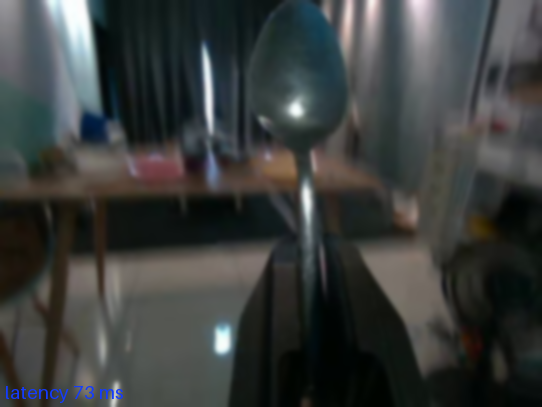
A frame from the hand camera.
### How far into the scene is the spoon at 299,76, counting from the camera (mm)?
119

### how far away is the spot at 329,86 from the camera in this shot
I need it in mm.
120

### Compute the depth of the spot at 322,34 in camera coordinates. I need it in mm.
116

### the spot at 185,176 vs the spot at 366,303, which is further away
spot at 185,176

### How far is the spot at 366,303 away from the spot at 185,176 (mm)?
1025

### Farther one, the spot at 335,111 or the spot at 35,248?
spot at 35,248

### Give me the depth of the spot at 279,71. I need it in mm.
121

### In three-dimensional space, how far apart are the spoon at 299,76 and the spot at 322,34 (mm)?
16

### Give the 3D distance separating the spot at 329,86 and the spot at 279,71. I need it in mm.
18

